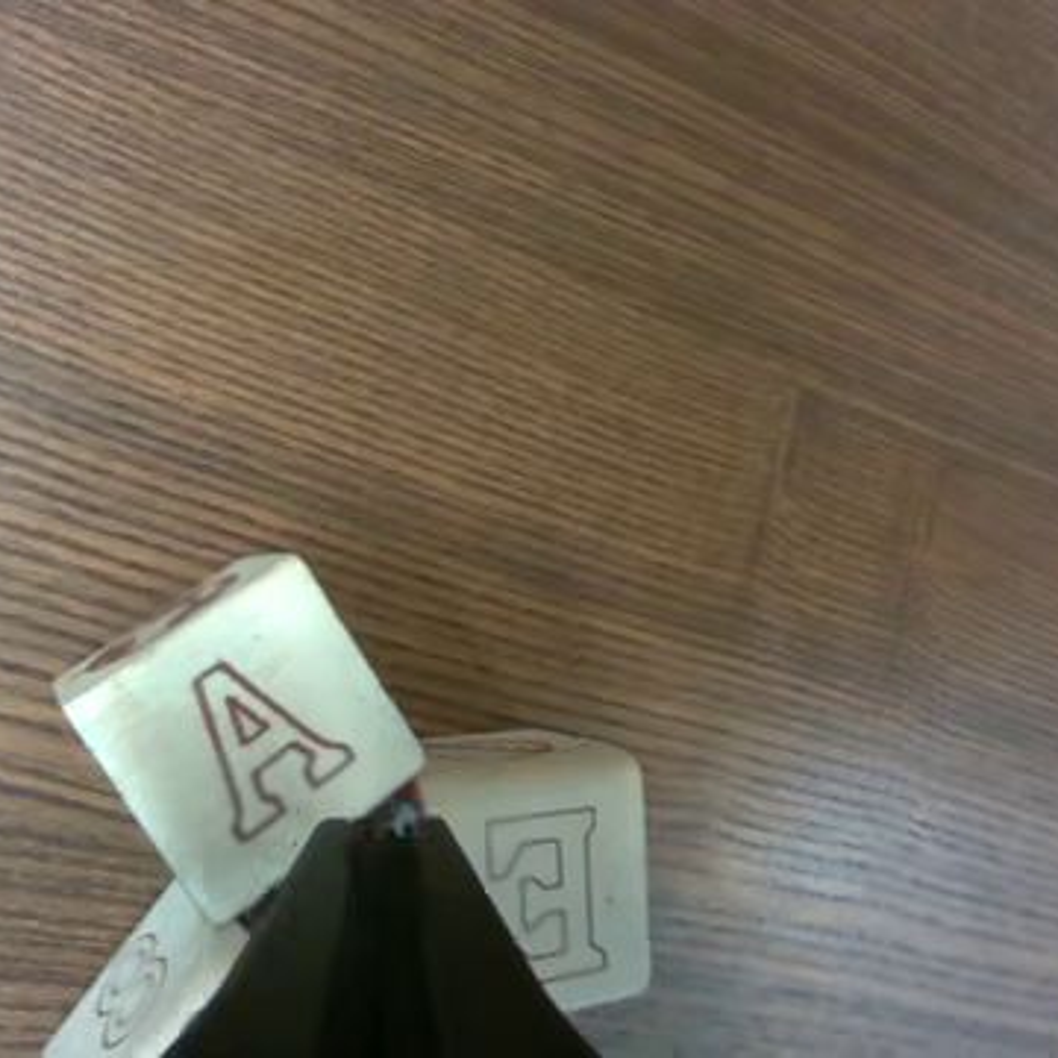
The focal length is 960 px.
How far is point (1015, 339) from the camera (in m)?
0.194
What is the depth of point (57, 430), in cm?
12.8
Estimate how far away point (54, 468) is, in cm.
12.7
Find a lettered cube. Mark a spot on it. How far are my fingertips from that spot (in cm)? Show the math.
Where the fingertips would meet: pixel (383, 869), depth ≈ 9.5 cm
Lettered cube: pixel (230, 709), depth ≈ 10.3 cm
Forward = object depth - fingertip depth = 10.3 - 9.5 = 0.8 cm
Right of the fingertips ≈ -1.6 cm
Down from the fingertips ≈ -1.5 cm
Distance = sqrt(forward^2 + right^2 + down^2) = sqrt(0.8^2 + (-1.6)^2 + (-1.5)^2) = 2.3 cm
